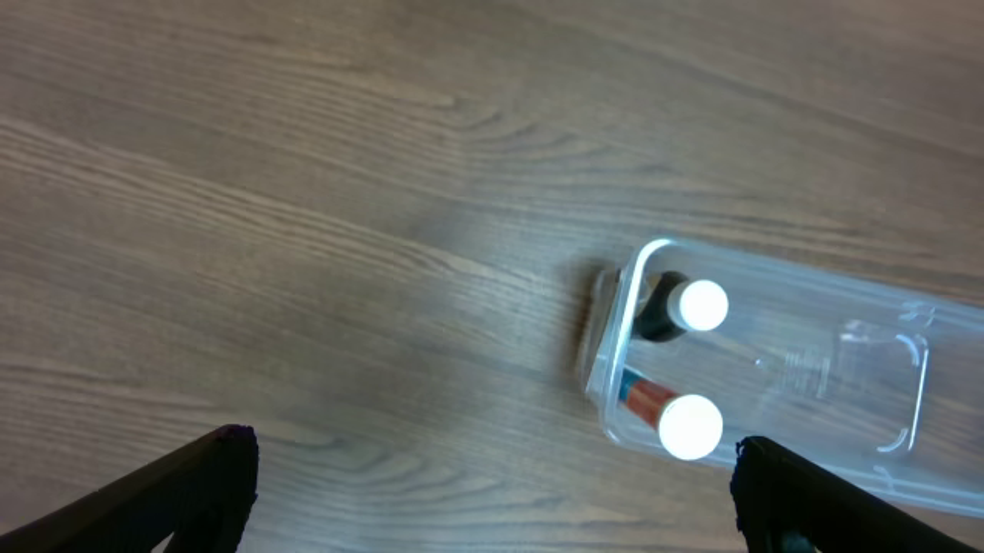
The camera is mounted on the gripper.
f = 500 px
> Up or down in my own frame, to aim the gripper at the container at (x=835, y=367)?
down
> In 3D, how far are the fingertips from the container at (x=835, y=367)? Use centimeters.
43.4 cm
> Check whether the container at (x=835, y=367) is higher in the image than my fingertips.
yes
